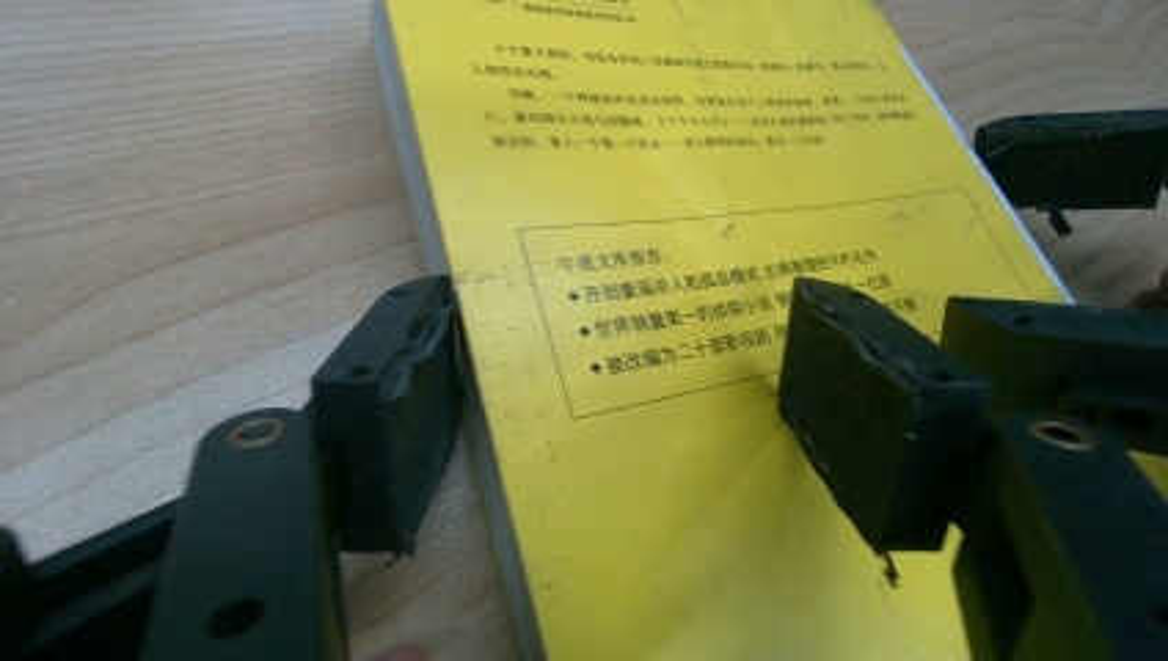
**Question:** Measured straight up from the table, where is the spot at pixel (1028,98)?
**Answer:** Roughly 0.0 inches.

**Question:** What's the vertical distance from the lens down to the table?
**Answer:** Roughly 4.2 inches.

